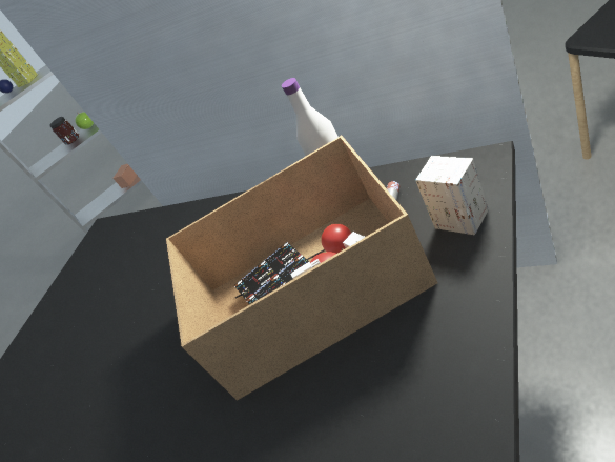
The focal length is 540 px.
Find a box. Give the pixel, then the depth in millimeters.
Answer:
(453, 194), 909 millimeters

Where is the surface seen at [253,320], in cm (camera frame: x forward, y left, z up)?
(84.7, 8.4, -13.9)

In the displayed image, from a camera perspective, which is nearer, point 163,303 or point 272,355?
point 272,355

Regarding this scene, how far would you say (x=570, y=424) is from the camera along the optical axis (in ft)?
4.380

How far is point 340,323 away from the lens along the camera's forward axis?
90.7cm

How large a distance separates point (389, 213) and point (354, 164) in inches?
5.84

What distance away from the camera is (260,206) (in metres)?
1.088

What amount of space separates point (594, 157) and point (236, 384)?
1593mm

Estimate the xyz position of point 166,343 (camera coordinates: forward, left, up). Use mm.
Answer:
(1119, 289, -231)

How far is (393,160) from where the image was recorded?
59.90 inches

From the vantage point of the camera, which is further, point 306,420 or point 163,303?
point 163,303

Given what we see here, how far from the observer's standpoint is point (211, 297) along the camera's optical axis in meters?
1.131

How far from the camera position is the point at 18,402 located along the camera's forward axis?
119.5 centimetres

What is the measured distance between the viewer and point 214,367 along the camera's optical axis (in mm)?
878

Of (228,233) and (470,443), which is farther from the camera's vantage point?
(228,233)

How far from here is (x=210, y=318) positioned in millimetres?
1041

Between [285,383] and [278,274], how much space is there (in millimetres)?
225

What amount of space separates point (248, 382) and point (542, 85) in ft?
6.501
